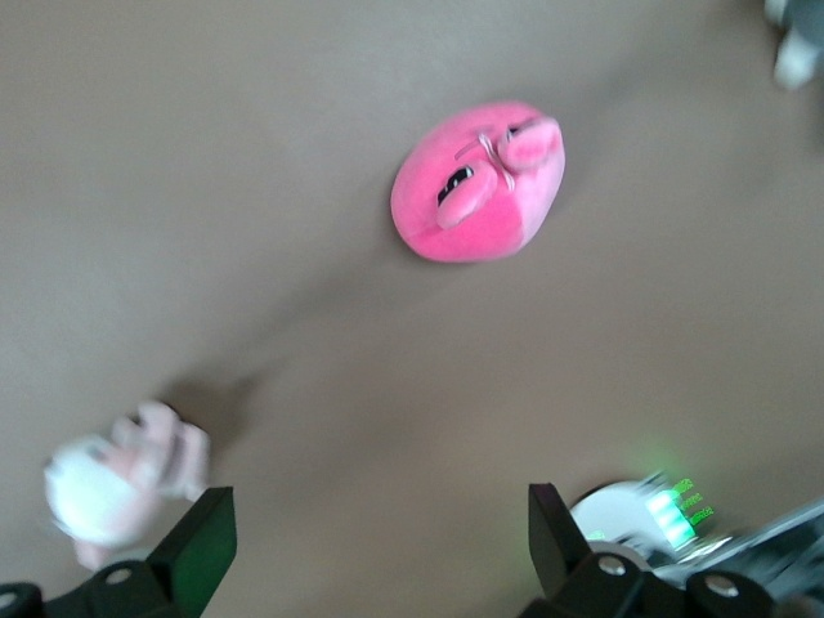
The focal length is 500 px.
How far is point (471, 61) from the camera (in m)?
0.55
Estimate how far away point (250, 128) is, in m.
0.56
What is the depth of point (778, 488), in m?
0.77
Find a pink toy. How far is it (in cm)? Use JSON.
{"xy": [477, 187], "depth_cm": 40.8}
